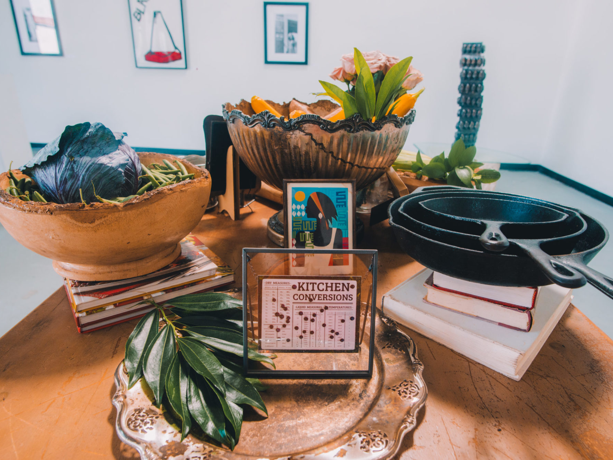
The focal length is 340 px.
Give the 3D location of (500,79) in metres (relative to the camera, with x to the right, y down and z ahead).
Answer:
(1.94, -1.51, 3.41)

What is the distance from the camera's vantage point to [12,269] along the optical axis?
180cm

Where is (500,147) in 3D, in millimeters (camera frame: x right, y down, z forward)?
(2070, -871, 3611)

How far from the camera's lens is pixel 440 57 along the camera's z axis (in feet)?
11.3

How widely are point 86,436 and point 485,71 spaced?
342 centimetres

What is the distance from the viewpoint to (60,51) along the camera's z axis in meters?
3.83

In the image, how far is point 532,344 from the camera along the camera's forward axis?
1.37 ft

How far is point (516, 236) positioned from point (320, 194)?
0.93ft

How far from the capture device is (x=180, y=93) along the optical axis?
12.6 ft

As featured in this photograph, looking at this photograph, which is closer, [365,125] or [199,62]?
[365,125]

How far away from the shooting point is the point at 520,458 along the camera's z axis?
12.9 inches

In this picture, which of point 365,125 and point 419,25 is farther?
point 419,25

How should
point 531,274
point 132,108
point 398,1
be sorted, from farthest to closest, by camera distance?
point 132,108 > point 398,1 > point 531,274

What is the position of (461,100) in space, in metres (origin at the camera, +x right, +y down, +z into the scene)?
(1.22, -1.02, 2.67)

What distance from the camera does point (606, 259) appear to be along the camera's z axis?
178 centimetres

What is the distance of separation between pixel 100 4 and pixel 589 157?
4839 mm

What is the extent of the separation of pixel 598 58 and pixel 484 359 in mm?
3573

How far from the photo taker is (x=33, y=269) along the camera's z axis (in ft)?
6.00

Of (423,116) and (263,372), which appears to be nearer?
(263,372)

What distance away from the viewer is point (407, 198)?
1.70 feet

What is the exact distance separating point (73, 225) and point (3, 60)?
16.4ft

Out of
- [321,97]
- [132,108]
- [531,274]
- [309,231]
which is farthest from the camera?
[132,108]

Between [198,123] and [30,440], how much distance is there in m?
4.01
